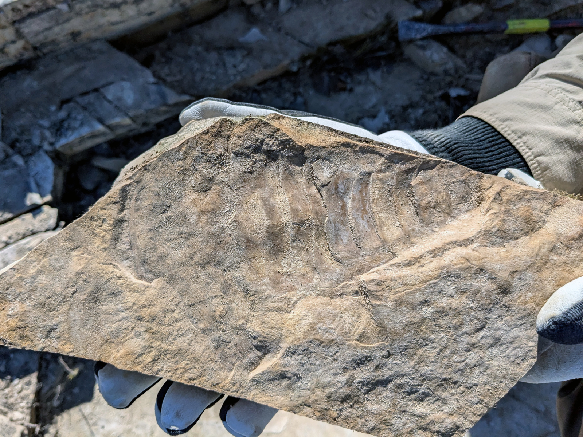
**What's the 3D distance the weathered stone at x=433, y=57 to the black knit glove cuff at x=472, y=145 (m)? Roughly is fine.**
approximately 0.18 meters

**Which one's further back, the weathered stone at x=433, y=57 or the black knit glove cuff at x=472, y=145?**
the weathered stone

